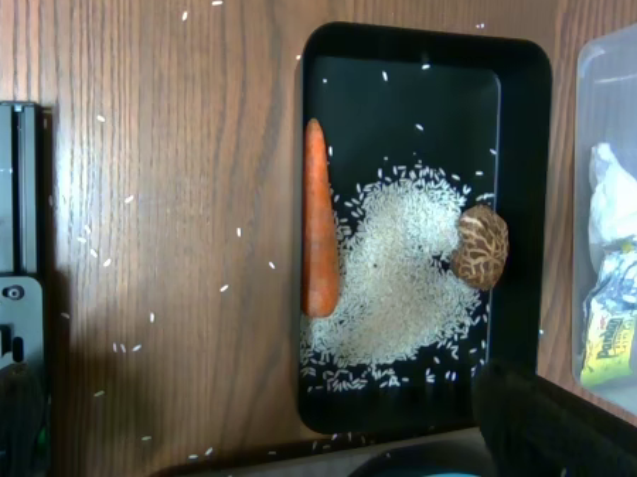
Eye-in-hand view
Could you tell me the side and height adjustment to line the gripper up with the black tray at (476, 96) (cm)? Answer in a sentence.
For a straight-on approach to the black tray, shift the end effector 16.8 centimeters right and 0.5 centimeters up.
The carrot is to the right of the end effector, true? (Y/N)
Y
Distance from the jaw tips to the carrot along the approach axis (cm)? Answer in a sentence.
The carrot lies ahead of the gripper tips, along the gripper axis, by 20.6 centimeters.
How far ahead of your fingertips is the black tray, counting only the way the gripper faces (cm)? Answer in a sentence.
In the gripper's forward direction, the gap from the tips to the black tray measures 29.0 centimeters.
